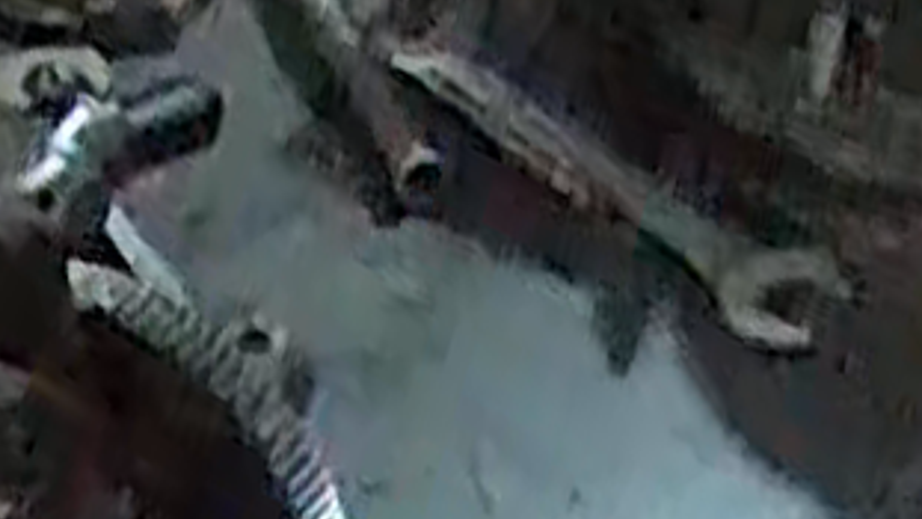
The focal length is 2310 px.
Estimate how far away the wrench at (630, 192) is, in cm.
61.2
